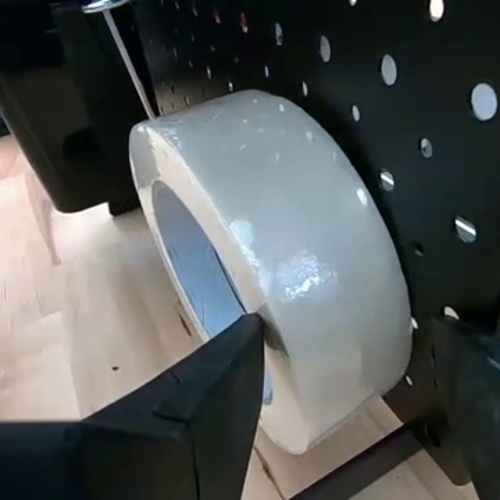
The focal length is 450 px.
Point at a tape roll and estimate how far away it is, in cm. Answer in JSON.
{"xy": [265, 221], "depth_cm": 10.4}
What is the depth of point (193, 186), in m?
0.11
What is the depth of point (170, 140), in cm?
11.6
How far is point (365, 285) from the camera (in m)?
0.11
